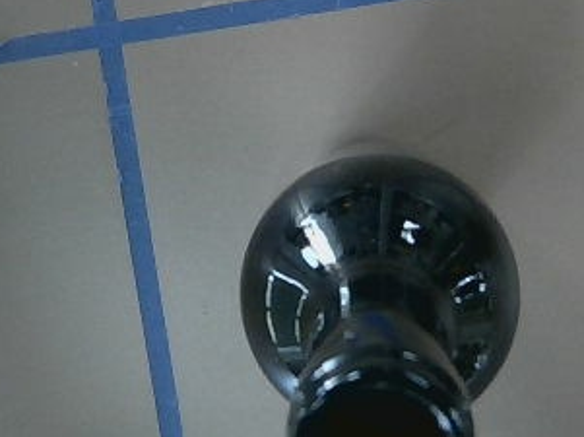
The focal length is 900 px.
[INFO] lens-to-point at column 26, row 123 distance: 38.8 centimeters
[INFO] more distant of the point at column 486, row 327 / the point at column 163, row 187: the point at column 163, row 187
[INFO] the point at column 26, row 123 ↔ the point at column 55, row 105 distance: 1.5 centimeters
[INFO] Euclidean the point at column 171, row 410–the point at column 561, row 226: 18.6 centimeters
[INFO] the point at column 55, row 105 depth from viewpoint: 38.5 centimeters
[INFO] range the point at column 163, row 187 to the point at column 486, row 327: 18.1 centimeters
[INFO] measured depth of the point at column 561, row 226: 37.2 centimeters
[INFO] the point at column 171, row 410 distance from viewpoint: 40.0 centimeters
